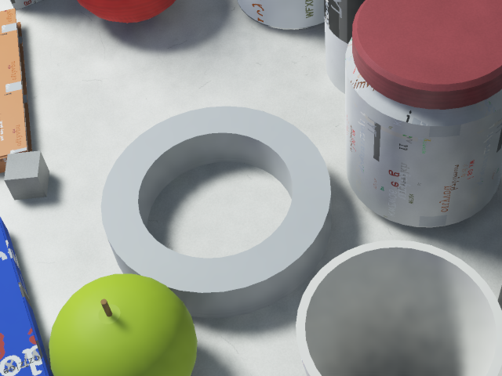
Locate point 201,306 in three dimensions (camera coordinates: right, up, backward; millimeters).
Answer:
(-23, -55, -405)

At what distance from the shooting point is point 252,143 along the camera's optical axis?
450 mm

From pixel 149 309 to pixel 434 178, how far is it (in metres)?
0.140

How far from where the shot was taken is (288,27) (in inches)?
20.44

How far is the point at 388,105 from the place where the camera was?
0.371 metres

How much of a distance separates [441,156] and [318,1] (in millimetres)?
162

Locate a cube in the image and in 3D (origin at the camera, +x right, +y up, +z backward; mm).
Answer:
[27, 175], at (-116, 6, -453)

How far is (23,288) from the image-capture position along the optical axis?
0.420 m

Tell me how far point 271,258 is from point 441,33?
125 millimetres

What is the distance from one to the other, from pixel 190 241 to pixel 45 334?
0.083 metres

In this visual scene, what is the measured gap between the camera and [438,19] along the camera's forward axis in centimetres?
37.6

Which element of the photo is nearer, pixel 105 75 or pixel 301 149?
pixel 301 149

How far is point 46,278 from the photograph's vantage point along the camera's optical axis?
43.5 centimetres

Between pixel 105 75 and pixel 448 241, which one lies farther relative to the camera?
pixel 105 75

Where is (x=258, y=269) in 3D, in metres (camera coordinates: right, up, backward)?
(0.003, -0.037, -0.399)

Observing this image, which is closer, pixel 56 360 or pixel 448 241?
pixel 56 360

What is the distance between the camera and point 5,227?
450 millimetres

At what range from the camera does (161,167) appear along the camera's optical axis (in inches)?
17.73

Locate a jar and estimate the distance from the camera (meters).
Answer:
(424, 108), 0.363 meters
